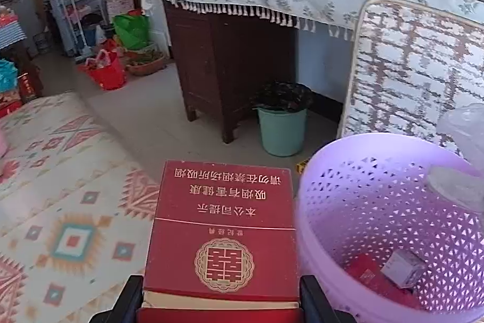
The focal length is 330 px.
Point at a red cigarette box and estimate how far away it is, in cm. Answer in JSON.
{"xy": [220, 315], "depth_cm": 10.4}
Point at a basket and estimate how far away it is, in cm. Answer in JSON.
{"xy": [365, 195], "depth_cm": 35.5}
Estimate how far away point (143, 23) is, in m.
2.615
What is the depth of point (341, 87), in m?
1.539
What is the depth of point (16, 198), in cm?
34.4
